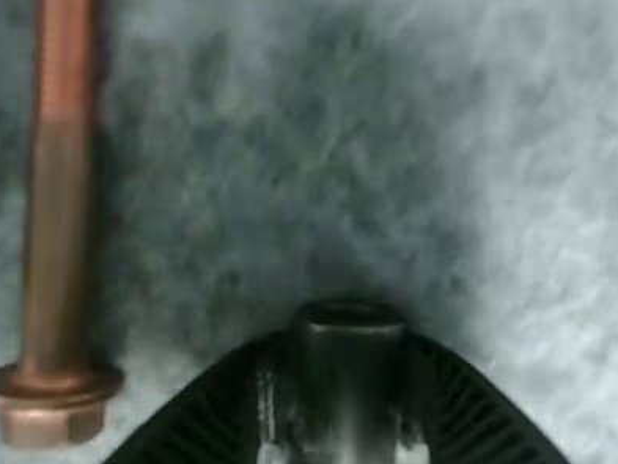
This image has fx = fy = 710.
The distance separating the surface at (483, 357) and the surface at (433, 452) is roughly 2.5 cm.
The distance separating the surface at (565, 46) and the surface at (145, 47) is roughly 6.3 cm.
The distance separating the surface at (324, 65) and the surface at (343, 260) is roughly 3.0 cm.
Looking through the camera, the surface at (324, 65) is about 10.7 cm away.
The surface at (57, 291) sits 10.7 cm from the camera.
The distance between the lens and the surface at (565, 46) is 10.4 cm.
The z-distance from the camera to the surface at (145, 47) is 10.7 cm.
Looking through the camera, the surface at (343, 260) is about 11.2 cm away.
